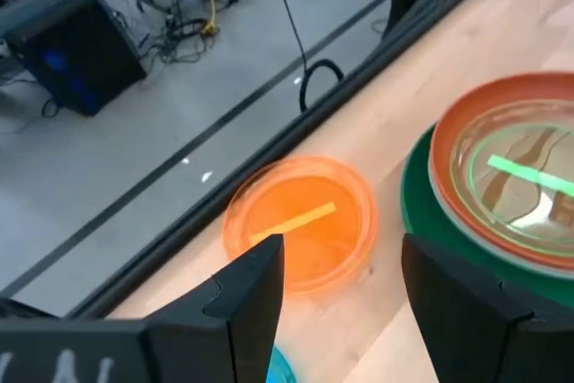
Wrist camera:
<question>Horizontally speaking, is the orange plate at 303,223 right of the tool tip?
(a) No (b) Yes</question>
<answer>a</answer>
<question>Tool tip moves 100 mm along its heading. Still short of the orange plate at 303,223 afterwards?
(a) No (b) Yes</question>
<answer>b</answer>
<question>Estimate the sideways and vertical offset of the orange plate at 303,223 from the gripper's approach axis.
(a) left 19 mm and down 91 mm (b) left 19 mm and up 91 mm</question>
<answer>a</answer>
